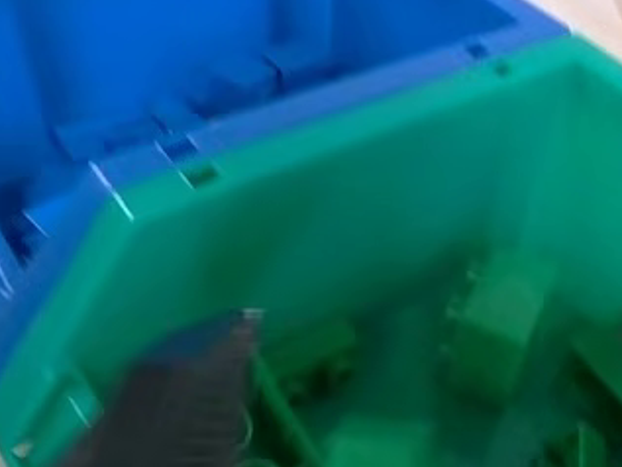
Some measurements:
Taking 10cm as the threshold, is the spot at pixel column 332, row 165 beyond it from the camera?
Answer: Yes
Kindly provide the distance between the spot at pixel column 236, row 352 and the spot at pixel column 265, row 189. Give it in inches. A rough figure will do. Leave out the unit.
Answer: 3
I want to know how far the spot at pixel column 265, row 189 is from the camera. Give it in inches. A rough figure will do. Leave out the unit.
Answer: 7
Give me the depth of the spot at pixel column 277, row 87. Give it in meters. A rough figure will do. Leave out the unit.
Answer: 0.31
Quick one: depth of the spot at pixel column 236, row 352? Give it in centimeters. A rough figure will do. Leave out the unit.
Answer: 9
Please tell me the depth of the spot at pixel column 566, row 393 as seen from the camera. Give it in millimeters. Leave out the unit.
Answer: 216
